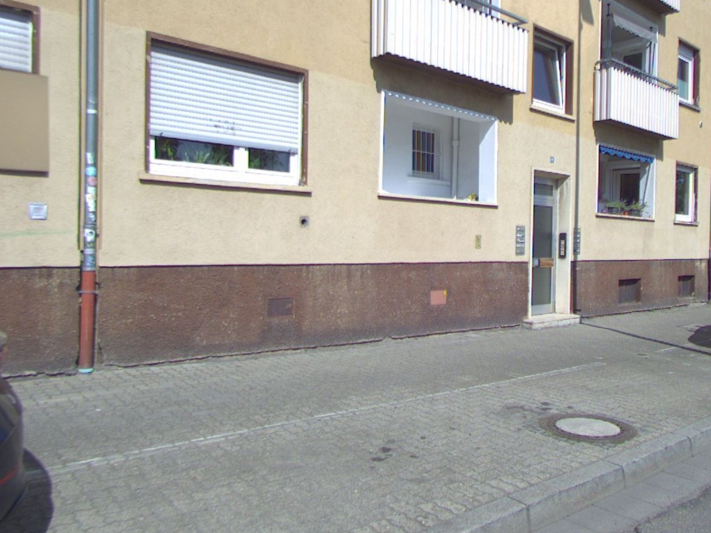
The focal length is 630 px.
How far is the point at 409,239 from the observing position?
8.83 m

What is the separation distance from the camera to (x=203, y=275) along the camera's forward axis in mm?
6902

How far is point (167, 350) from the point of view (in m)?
6.66

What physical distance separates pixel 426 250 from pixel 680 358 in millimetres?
3666

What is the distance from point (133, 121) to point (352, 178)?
2.78 m

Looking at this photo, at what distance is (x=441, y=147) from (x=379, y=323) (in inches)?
155

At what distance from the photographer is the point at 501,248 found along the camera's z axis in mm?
10156

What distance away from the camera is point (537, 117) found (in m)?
10.6

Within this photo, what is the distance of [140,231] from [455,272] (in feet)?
15.6

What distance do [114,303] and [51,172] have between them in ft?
4.28

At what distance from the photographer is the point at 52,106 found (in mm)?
5908

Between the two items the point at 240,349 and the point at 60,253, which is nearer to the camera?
the point at 60,253

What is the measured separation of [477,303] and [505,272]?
0.83 meters

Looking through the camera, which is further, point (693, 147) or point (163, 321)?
point (693, 147)

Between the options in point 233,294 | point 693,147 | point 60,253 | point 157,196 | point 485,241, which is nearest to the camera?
point 60,253

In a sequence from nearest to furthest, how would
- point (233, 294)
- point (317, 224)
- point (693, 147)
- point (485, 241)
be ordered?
point (233, 294), point (317, 224), point (485, 241), point (693, 147)

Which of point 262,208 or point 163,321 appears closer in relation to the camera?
point 163,321

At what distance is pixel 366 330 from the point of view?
834 cm

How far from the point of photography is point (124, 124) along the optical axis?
630cm

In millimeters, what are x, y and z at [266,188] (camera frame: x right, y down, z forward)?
(-1019, -868, 7334)

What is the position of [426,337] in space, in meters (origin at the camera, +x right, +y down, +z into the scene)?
(1.01, 0.97, 8.86)

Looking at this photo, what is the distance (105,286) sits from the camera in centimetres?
627

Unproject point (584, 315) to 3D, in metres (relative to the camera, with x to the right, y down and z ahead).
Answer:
(4.34, 0.89, 11.62)
